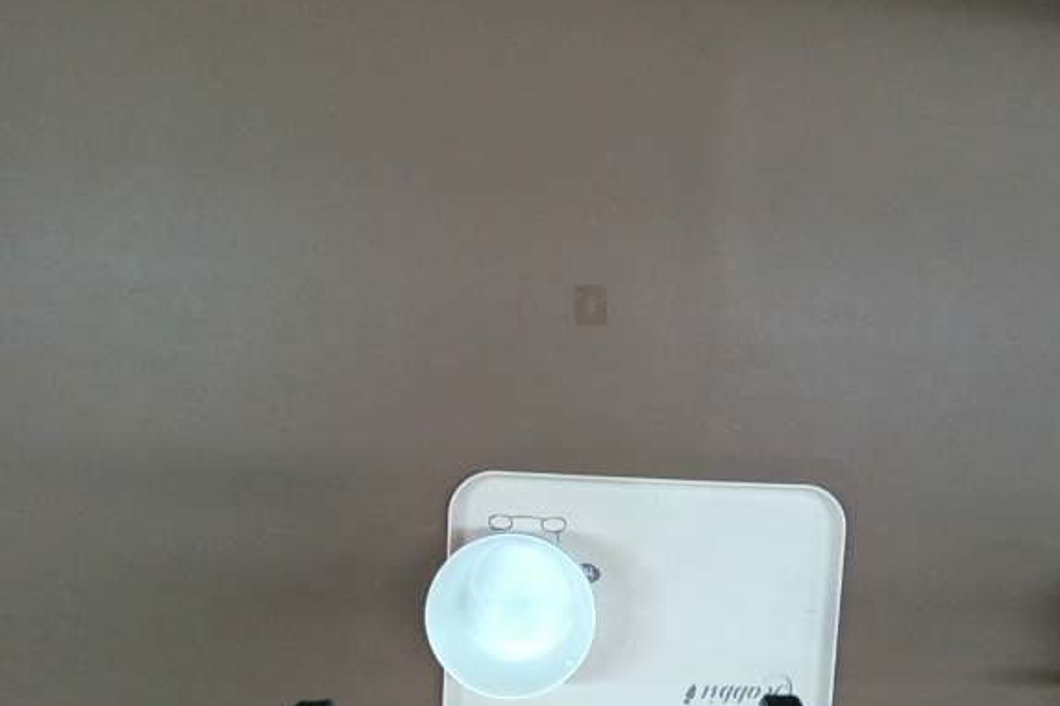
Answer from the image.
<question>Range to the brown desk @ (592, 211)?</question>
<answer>The range from the camera to the brown desk @ (592, 211) is 21.2 inches.</answer>
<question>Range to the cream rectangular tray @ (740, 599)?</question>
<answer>The range from the camera to the cream rectangular tray @ (740, 599) is 22.2 inches.</answer>
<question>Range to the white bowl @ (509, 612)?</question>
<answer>The range from the camera to the white bowl @ (509, 612) is 21.3 inches.</answer>
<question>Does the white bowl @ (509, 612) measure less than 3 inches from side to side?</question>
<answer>No.</answer>
